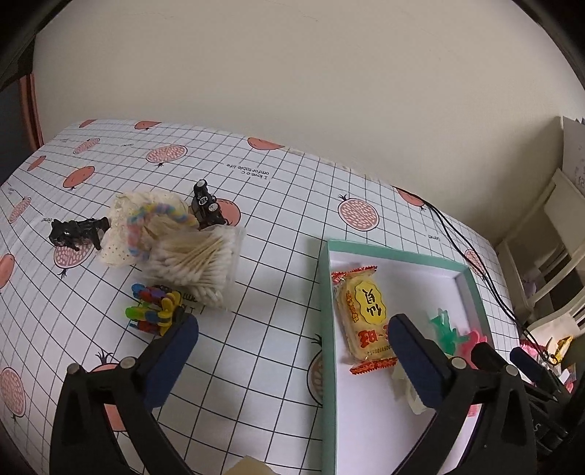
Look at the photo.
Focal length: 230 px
How far off is point (412, 163) from whoever took this picture (centimetres)?
Answer: ~37.8 centimeters.
Which has more distance from the camera: the black clip at pixel (207, 206) or the lacy scrunchie at pixel (135, 227)?
Answer: The black clip.
Between point (375, 243) and point (276, 322), what's closest to the camera?
Answer: Point (276, 322).
Please identify which of point (239, 247) and point (370, 215) is nearest the camera.
Answer: Point (239, 247).
